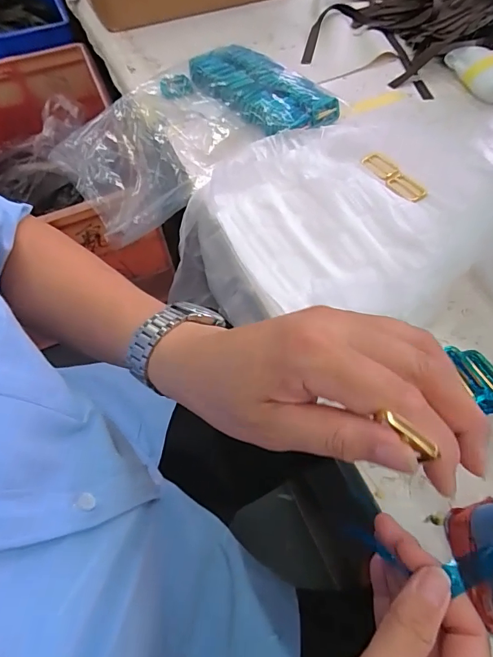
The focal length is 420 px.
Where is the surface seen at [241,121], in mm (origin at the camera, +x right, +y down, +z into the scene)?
(-6, -282, 550)

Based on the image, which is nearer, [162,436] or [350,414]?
[350,414]

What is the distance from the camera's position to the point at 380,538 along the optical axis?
0.252m

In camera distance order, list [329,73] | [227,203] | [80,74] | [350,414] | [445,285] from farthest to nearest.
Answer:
[80,74] → [329,73] → [227,203] → [445,285] → [350,414]

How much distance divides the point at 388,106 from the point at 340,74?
113 mm

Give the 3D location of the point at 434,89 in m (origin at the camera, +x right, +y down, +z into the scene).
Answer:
(0.283, -0.360, 0.596)

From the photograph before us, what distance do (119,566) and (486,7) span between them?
34.77 inches

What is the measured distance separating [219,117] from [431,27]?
1.326 ft

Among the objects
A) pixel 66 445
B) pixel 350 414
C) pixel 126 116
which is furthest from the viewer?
pixel 126 116

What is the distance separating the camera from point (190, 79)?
0.611 metres

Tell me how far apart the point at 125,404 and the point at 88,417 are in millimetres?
159

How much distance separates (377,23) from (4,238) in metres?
0.735

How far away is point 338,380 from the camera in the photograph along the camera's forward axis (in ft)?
0.615

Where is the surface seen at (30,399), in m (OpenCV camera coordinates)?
(-0.114, 0.037, 0.227)

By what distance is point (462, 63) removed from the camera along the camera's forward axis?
1.938ft

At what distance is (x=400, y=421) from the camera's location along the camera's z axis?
0.175 meters

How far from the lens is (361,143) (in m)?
0.500

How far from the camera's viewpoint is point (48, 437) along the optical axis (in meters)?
0.237

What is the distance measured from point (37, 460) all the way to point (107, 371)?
22.7 cm

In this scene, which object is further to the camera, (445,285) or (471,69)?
(471,69)

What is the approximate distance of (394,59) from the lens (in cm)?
63.6

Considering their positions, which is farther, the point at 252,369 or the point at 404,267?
the point at 404,267

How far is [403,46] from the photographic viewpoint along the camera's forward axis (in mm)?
667
